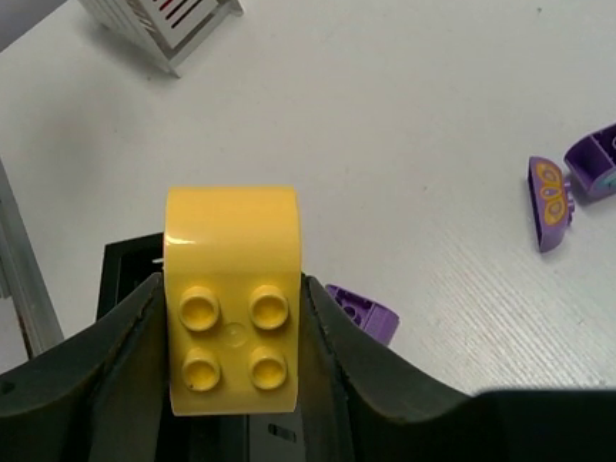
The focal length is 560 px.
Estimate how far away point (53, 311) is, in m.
0.551
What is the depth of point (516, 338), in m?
0.385
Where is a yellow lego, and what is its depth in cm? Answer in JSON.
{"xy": [233, 238], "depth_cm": 12.9}
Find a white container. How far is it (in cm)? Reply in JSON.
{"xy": [166, 10], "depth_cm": 58.4}
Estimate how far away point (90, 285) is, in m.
0.546
